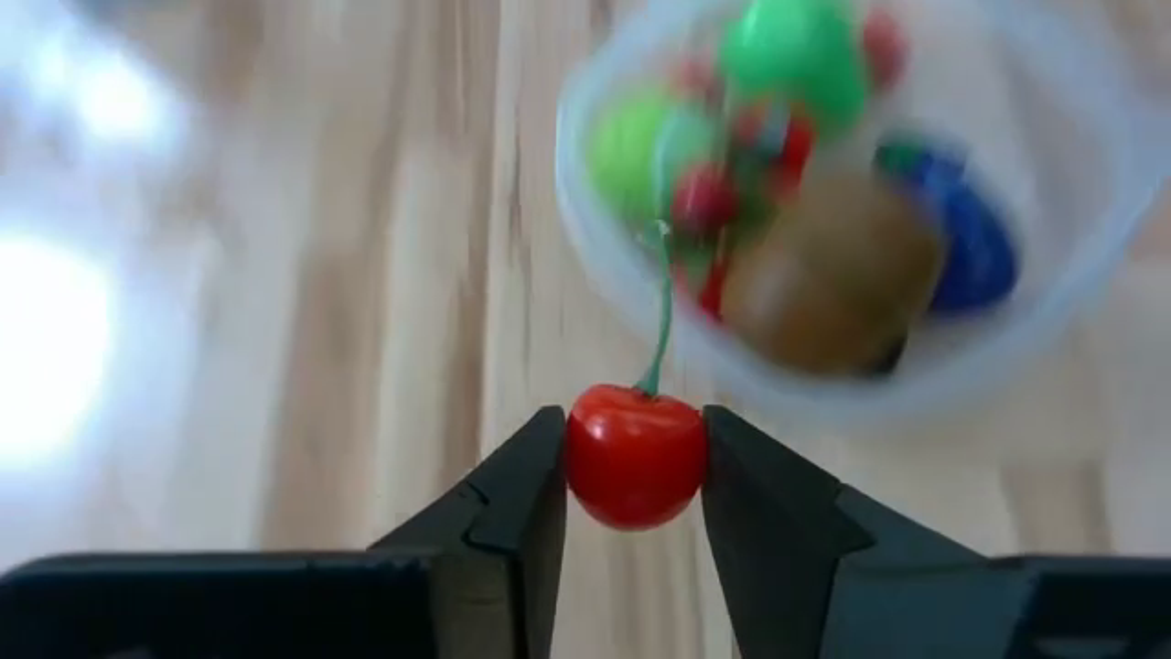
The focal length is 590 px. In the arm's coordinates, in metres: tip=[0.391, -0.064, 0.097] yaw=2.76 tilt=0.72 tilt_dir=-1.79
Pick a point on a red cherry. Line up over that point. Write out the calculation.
Red cherry: at (635, 454)
Where the gripper would land: (645, 439)
Gap right in the image ≈ -0.001 m
Gap up in the image ≈ -0.006 m
Image right, in the arm's axes = (cos(yaw), sin(yaw)) = (cos(2.76), sin(2.76)) = (-0.928, 0.372)
Image up, in the arm's axes = (-sin(yaw), cos(yaw)) = (-0.372, -0.928)
Move = gap right * image right + gap up * image up = -0.001 * (-0.928, 0.372) + (-0.006) * (-0.372, -0.928) = (0.003, 0.005) m
Target = tip + move = (0.391, -0.064) + (0.003, 0.005) = (0.394, -0.059) m
Length of the move = sqrt(0.003^2 + 0.005^2) = 0.006 m
Lined up before moving (within 0.02 m)? 0.006 < 0.02, so yes
